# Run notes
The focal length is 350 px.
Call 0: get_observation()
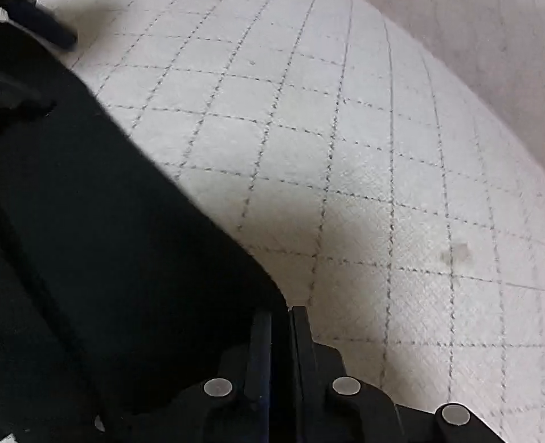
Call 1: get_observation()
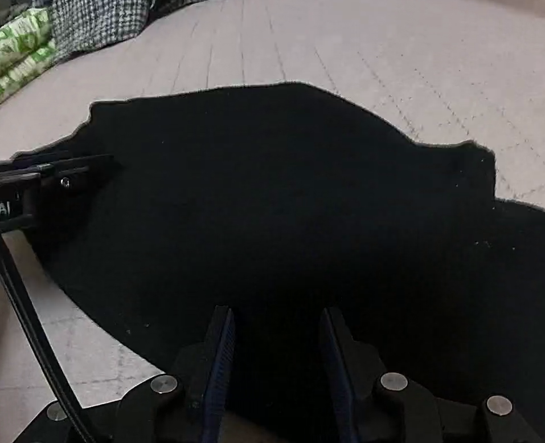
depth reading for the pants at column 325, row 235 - 15 centimetres
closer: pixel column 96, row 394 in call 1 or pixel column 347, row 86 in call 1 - Pixel column 96, row 394 in call 1
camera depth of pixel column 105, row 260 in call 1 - 17 centimetres
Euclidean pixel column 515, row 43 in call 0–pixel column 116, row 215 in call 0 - 31 centimetres
